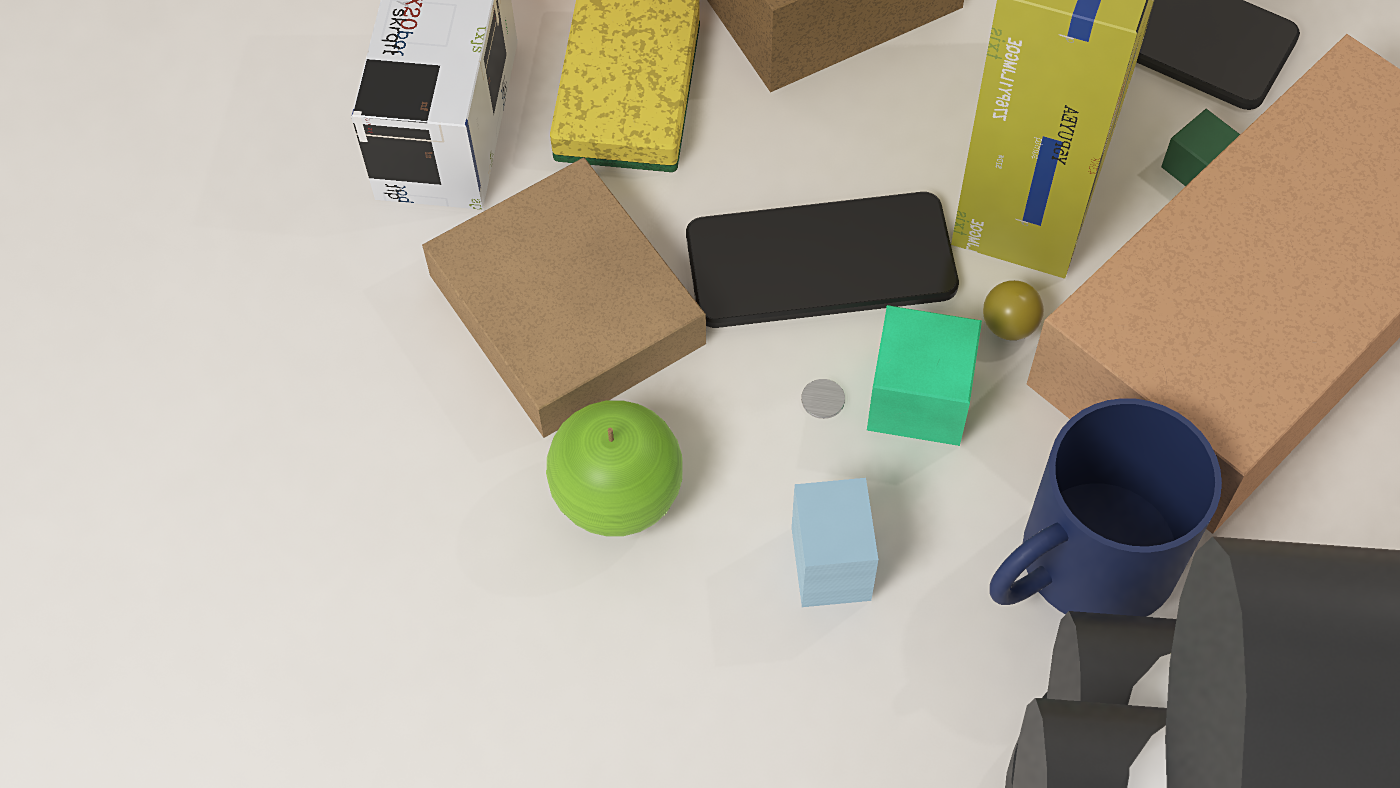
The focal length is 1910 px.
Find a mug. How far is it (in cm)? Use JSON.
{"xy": [1121, 498], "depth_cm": 97.7}
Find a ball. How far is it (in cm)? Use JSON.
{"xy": [1013, 310], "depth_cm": 100.2}
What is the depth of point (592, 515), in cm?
93.5
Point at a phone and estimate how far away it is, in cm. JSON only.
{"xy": [821, 259], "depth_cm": 104.4}
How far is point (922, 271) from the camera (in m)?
1.04
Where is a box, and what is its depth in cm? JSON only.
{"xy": [434, 99], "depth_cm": 101.1}
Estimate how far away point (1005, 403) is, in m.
1.01
